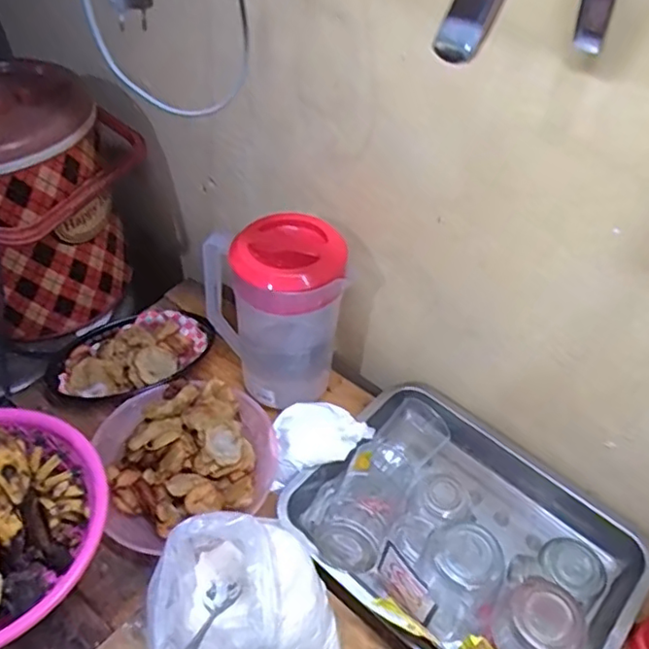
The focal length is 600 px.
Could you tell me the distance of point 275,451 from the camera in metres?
0.703

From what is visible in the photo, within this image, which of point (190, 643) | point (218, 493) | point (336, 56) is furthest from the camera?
point (218, 493)

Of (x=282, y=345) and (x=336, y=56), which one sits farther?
(x=282, y=345)

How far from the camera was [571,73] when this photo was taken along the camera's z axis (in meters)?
0.457

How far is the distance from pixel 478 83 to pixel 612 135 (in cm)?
12.5

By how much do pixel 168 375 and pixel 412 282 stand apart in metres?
0.333

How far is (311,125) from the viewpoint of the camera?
2.166 ft

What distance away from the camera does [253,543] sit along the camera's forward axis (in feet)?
1.714

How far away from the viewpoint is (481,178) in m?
0.583

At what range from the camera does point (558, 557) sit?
0.584 meters

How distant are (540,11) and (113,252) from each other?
2.218 feet

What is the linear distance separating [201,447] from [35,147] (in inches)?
16.97

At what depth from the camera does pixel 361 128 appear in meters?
0.629

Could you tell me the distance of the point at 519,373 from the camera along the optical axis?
0.643 meters

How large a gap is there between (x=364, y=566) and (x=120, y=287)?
1.905 ft

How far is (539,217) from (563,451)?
27.8 centimetres

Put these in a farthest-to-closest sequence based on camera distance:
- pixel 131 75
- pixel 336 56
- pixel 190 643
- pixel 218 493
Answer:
1. pixel 131 75
2. pixel 218 493
3. pixel 336 56
4. pixel 190 643

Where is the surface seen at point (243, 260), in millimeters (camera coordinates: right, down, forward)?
(-89, -70, 662)

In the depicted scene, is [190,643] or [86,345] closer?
[190,643]

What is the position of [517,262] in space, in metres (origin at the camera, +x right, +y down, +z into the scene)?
(0.192, -0.061, 0.599)

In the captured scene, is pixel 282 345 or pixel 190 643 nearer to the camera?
pixel 190 643

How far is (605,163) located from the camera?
18.90 inches

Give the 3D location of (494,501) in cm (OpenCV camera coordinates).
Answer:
(20.2, 21.2, 71.9)
